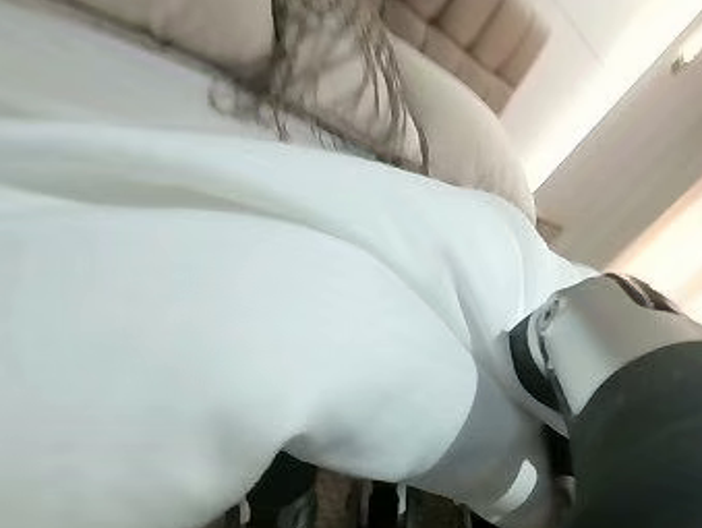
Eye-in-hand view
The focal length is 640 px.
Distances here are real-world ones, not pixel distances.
The spot at pixel (x=421, y=431) and the spot at pixel (x=371, y=462) sit about 1.0 cm from each other.
Looking at the spot at pixel (x=500, y=365) and the spot at pixel (x=197, y=98), what sits nearer the lens is the spot at pixel (x=500, y=365).
From the lens, the spot at pixel (x=371, y=462) is about 10.3 cm away.
Looking at the spot at pixel (x=421, y=431) and the spot at pixel (x=63, y=102), the camera sits closer to the spot at pixel (x=421, y=431).
The vector from the spot at pixel (x=500, y=365) to the spot at pixel (x=63, y=102) has a length of 75.0 cm.
